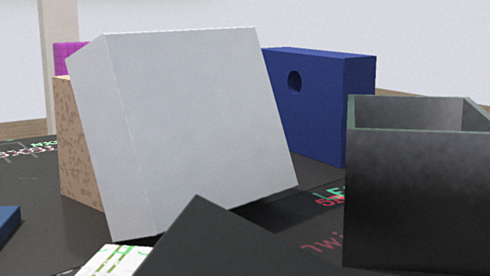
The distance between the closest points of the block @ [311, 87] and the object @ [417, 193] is 6.4 centimeters.
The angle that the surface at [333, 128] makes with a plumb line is 0°.
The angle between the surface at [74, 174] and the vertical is 0°.
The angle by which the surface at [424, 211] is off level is 90°.
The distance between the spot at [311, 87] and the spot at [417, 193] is 20.1 centimeters.
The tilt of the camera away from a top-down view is 77°.
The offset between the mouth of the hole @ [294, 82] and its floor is 1.0 centimeters.
